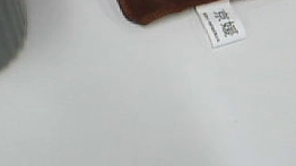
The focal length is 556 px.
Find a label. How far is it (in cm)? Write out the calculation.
Location: (220, 23)
Opposite edges: (205, 30), (236, 15)
Size in the image = √((236 - 205)² + (30 - 15)²) = 34 px
Real size ≈ 2.5 cm
Depth = focal length × real size / size in the image = 556 × 2.5 / 34 = 40.9 cm
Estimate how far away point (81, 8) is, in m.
0.406
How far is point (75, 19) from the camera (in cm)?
40.2
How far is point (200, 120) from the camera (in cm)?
36.6
